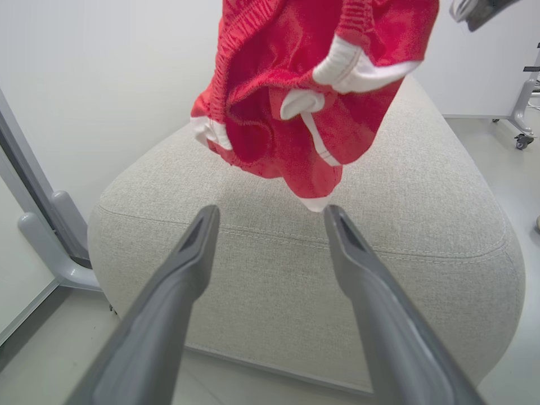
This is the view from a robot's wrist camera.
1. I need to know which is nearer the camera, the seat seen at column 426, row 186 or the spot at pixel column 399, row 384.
spot at pixel column 399, row 384
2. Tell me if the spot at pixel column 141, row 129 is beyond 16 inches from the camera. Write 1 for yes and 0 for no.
1
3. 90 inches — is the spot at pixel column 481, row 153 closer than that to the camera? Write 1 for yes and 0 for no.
1
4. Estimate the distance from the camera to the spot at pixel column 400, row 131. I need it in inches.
15.5
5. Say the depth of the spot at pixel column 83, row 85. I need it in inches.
24.6
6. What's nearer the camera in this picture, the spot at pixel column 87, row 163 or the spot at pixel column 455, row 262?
spot at pixel column 455, row 262
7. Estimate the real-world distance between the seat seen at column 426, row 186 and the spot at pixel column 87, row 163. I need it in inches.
28.2
